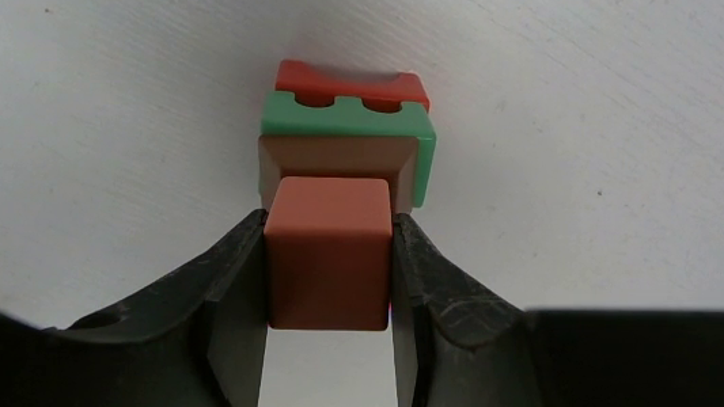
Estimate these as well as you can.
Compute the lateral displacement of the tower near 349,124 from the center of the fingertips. Estimate: 5 millimeters to the right.
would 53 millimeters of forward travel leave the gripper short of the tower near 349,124 nope
